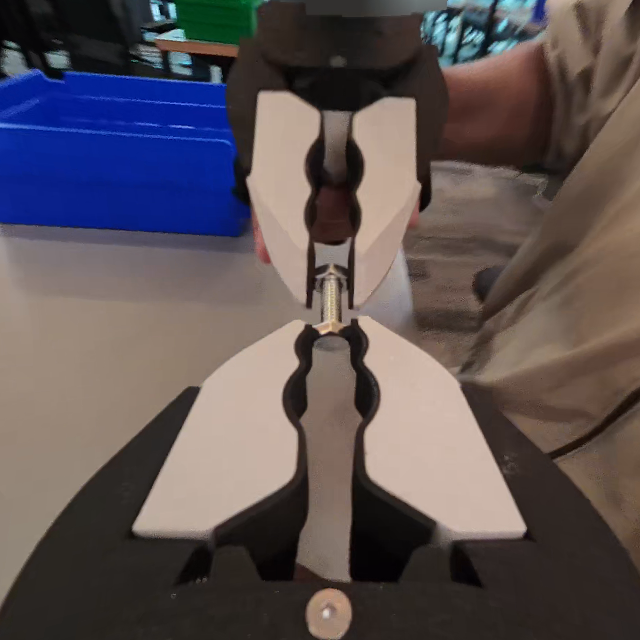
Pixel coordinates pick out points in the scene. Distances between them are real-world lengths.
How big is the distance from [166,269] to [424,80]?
0.294m

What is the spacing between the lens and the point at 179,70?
386.5 cm

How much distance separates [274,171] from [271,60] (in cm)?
5.3

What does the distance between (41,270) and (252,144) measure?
318 millimetres

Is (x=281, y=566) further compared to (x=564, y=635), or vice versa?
(x=281, y=566)

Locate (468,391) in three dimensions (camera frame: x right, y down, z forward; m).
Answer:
(0.037, 0.018, 0.090)

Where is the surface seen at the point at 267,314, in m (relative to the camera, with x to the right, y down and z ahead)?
(-0.045, -0.003, 0.338)

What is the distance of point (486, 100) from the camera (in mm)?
344

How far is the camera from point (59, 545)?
0.060 metres

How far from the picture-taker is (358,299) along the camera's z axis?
144 millimetres

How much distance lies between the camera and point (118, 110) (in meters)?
0.535

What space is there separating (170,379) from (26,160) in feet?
0.885

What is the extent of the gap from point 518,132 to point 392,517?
0.400 meters

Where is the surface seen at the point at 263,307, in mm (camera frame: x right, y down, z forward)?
(-50, -9, 344)

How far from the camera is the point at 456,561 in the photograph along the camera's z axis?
58mm

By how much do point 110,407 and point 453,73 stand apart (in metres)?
0.379

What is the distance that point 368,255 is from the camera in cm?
14.3

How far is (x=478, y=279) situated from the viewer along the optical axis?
47.3 cm

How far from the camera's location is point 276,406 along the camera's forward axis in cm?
8.7
